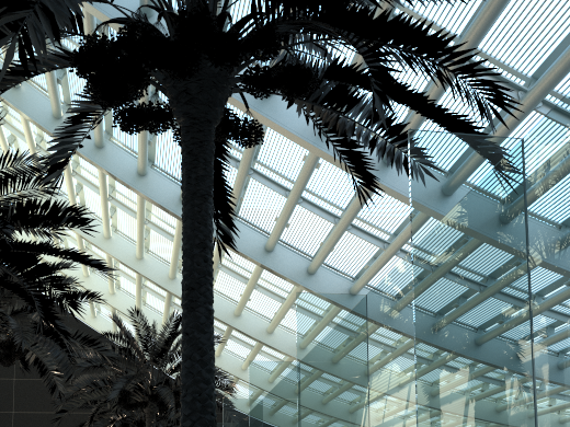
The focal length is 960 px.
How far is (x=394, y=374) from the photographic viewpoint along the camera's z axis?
5931mm

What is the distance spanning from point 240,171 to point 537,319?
514 inches

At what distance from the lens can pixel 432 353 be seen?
3.76 m

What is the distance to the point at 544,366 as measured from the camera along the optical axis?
371 centimetres

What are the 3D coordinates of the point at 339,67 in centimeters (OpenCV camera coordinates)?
(43, -112, 776)

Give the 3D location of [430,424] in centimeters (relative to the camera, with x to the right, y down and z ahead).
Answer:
(57, 82, 367)

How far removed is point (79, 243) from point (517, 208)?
2461 cm

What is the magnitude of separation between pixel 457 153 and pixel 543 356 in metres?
0.93

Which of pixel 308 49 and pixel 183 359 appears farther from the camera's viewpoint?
pixel 308 49

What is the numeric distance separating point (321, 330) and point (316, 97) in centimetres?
256

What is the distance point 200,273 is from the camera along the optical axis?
23.6 feet

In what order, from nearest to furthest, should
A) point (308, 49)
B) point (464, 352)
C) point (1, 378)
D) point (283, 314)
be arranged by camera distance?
point (464, 352), point (308, 49), point (283, 314), point (1, 378)

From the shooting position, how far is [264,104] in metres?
13.8

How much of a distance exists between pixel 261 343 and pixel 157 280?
312 centimetres

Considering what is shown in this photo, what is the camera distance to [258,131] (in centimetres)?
813

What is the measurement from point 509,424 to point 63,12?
3.65 metres

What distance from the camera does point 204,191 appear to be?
24.3ft

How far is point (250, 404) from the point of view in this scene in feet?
30.3

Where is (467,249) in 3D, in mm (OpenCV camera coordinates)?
(750, 143, 3924)

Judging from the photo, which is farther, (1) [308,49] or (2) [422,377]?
(1) [308,49]

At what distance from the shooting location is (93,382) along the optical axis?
23.5 metres

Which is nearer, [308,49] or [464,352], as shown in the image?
[464,352]

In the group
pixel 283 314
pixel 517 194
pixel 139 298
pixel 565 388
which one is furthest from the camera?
pixel 139 298
